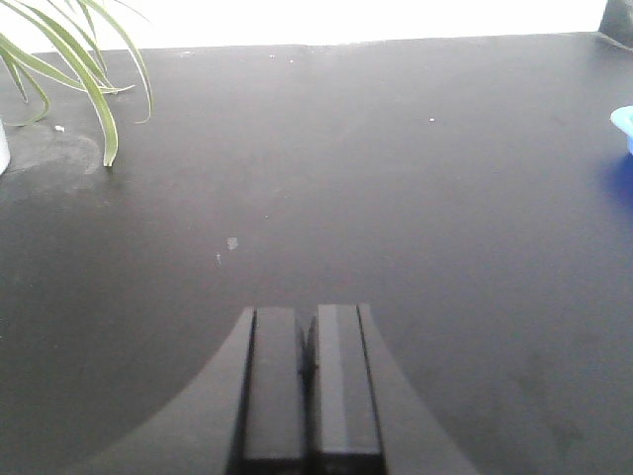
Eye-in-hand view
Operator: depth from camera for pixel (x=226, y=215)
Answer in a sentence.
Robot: The range from the camera to pixel (x=226, y=215) is 39 centimeters.
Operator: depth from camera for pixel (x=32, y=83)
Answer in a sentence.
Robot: The range from the camera to pixel (x=32, y=83) is 58 centimeters.
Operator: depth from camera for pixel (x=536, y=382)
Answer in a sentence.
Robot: The range from the camera to pixel (x=536, y=382) is 26 centimeters.
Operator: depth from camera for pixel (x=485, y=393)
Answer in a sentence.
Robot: The range from the camera to pixel (x=485, y=393) is 25 centimeters.
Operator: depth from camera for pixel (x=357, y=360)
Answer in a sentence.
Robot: The range from the camera to pixel (x=357, y=360) is 10 centimeters.
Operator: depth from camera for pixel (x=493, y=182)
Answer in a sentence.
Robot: The range from the camera to pixel (x=493, y=182) is 42 centimeters.
